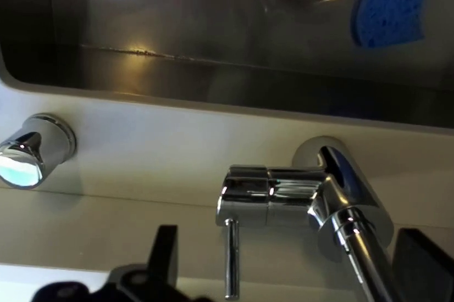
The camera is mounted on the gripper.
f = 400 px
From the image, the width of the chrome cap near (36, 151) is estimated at 1.6 inches.
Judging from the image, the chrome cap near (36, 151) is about 2.8 inches long.
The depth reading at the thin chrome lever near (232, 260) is 11.2 inches.
